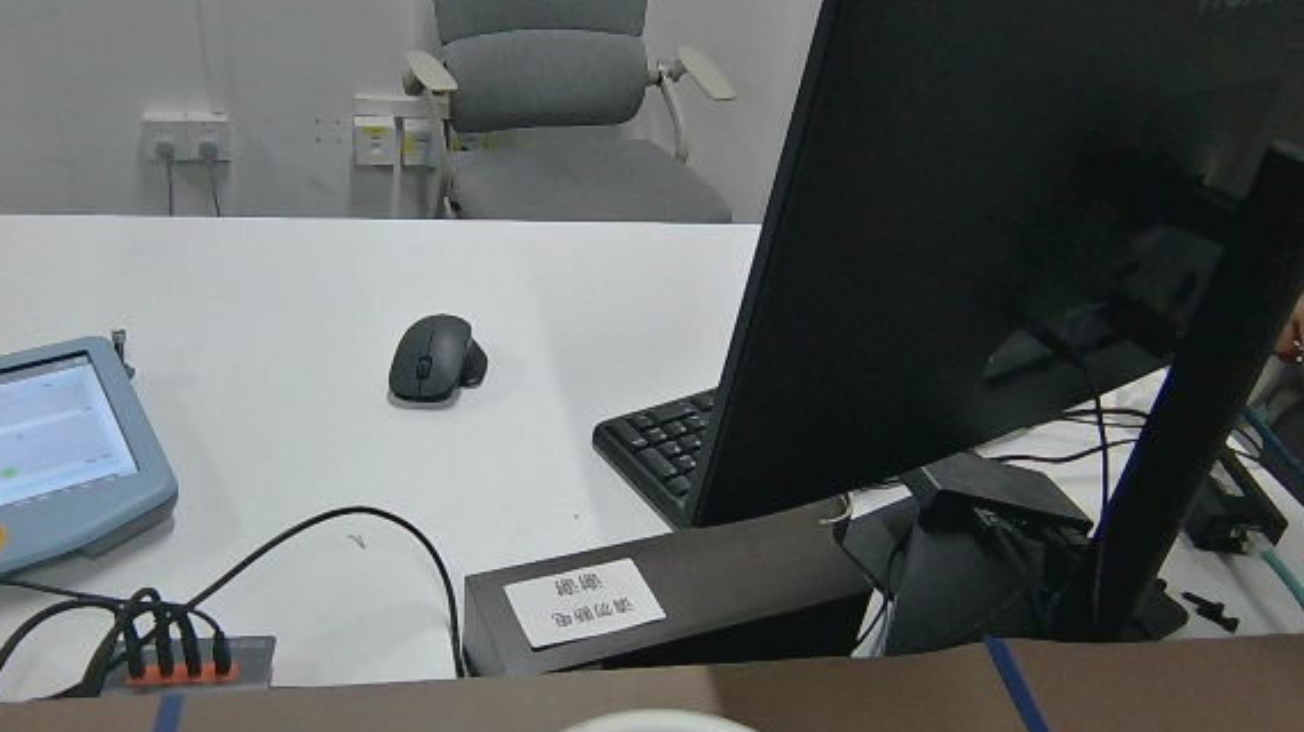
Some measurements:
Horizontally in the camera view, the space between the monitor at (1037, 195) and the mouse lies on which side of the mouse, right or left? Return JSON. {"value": "right"}
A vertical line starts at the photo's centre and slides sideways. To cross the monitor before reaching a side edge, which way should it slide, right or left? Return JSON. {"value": "right"}
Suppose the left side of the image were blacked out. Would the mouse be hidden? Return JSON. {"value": "yes"}
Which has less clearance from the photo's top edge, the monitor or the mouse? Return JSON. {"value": "the monitor"}
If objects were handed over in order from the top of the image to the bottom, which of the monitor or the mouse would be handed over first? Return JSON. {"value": "the monitor"}
